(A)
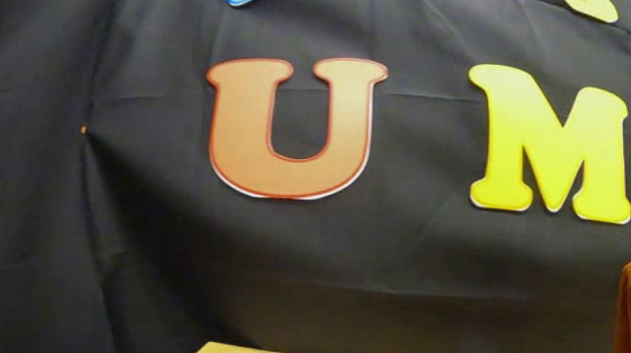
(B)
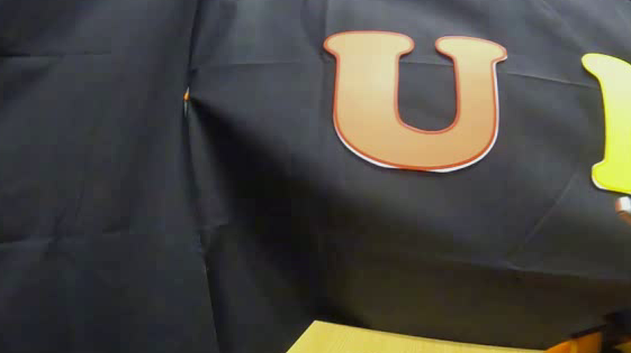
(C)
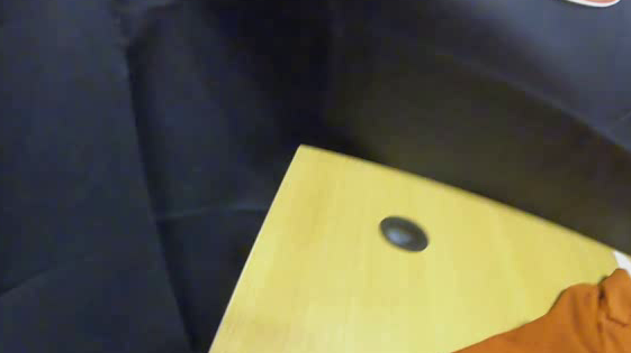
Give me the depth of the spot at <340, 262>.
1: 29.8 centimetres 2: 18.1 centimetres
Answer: 1: 29.8 centimetres
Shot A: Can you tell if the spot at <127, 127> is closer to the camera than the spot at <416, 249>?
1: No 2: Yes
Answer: 1: No
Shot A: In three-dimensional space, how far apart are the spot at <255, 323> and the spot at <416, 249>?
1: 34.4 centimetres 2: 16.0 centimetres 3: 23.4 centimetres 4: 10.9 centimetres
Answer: 1: 34.4 centimetres
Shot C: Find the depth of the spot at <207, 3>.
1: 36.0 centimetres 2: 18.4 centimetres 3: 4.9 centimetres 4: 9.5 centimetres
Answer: 1: 36.0 centimetres
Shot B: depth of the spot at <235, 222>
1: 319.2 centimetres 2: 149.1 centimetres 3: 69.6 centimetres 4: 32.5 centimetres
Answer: 3: 69.6 centimetres
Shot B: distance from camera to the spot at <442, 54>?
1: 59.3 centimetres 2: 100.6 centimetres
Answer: 1: 59.3 centimetres
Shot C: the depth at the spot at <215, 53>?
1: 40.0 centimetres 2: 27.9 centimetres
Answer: 1: 40.0 centimetres
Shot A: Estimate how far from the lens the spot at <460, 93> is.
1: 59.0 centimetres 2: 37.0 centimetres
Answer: 1: 59.0 centimetres
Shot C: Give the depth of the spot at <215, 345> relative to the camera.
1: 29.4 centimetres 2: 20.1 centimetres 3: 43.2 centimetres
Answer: 2: 20.1 centimetres
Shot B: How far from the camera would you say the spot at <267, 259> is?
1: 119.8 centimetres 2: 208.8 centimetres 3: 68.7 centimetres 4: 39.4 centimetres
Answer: 3: 68.7 centimetres
